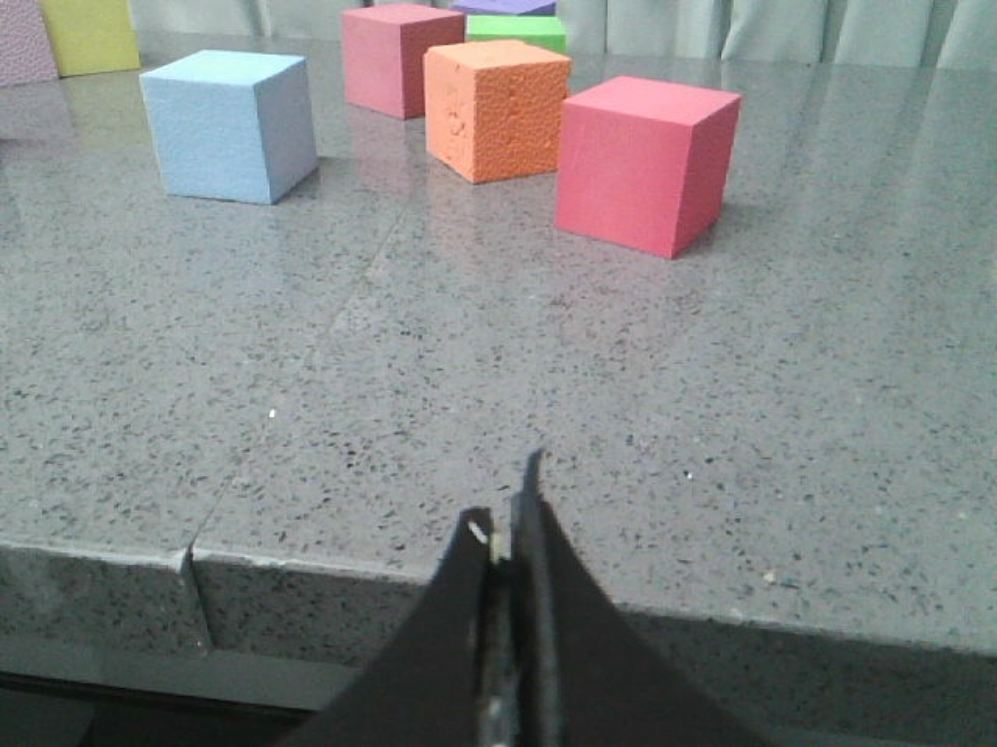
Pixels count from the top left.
Along the approach axis only, how far from the fingertips to the smoother blue block at (229,112), in m? Just the number.
0.288
Lateral offset direction of the smoother blue block at (229,112) relative to the TCP: left or right?
left
